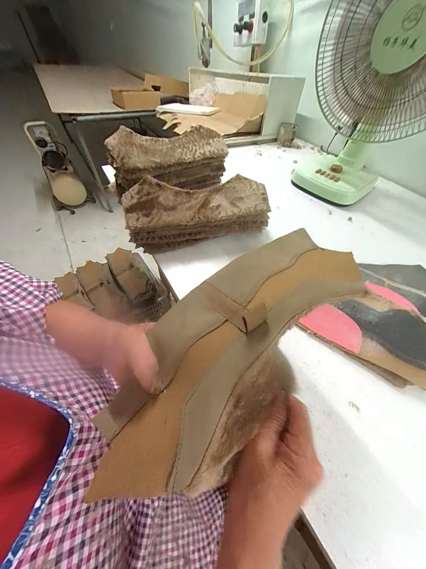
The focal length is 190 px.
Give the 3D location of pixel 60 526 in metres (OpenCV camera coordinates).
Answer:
(-0.115, 0.183, 0.146)

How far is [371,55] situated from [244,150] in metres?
0.515

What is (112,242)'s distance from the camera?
1.517 metres

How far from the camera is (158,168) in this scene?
20.72 inches

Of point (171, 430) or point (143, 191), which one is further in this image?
point (143, 191)

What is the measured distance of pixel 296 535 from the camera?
686mm

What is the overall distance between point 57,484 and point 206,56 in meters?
1.437

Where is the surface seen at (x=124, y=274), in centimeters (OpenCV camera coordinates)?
(-44.6, -5.1, 97.8)

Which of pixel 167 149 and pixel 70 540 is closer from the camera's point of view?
pixel 70 540

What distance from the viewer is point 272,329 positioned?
15.5cm

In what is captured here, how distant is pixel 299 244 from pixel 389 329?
0.252 meters

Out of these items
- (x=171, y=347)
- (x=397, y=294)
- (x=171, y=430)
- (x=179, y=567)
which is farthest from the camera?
(x=397, y=294)

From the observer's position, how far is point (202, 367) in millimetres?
155

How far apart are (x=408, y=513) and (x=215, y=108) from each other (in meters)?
1.734

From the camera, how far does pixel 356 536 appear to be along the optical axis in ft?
0.744

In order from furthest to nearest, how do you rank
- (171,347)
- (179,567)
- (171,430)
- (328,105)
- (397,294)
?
(328,105), (397,294), (179,567), (171,347), (171,430)

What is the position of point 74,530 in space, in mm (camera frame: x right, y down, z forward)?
(-110, 196, 154)

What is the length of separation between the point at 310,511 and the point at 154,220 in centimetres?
51.7

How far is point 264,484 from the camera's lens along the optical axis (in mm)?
162

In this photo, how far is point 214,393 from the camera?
141 mm

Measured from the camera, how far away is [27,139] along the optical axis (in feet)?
4.917

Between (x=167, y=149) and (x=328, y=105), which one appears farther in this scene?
(x=328, y=105)

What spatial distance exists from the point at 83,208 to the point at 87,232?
268 millimetres
